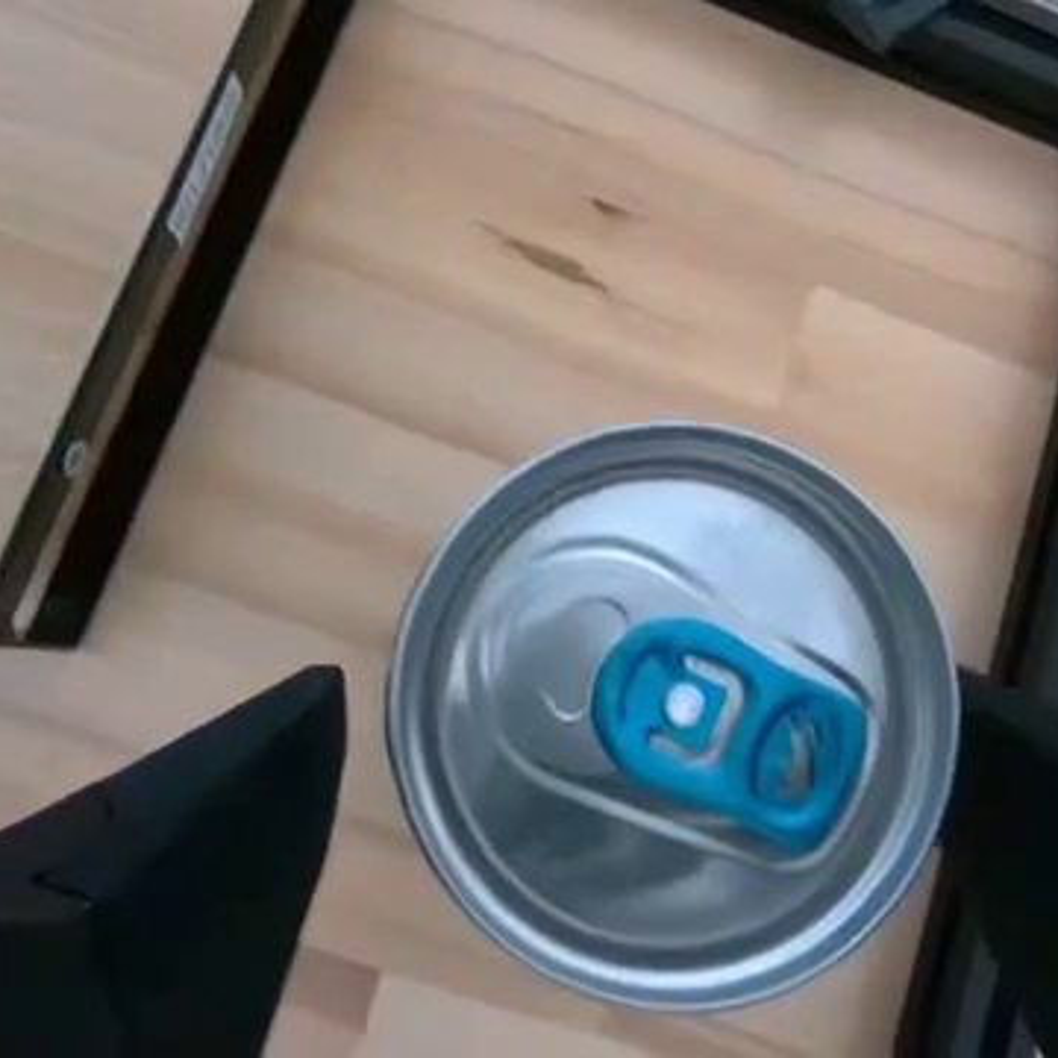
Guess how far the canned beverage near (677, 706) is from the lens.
3.4 inches

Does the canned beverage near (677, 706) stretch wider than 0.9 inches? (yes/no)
Yes

